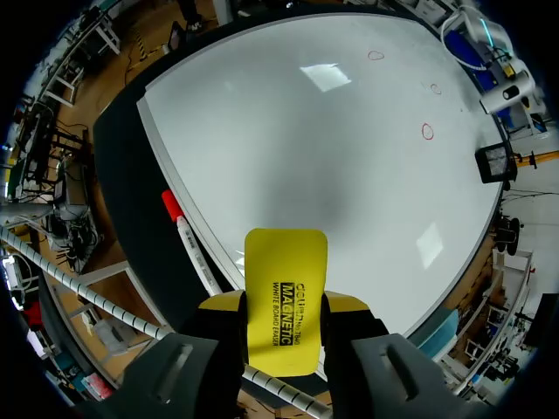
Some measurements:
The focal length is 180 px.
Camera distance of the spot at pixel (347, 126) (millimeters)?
I'd say 199 mm.
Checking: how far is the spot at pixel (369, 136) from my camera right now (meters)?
I'd estimate 0.201 m.
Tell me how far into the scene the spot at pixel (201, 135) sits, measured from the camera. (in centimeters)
Estimated at 19.0 cm.
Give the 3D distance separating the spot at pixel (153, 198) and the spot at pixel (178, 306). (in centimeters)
About 14.2 cm, straight-line.
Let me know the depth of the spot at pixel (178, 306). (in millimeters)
Roughly 189 mm from the viewpoint.
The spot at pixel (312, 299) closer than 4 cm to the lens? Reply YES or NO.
NO.
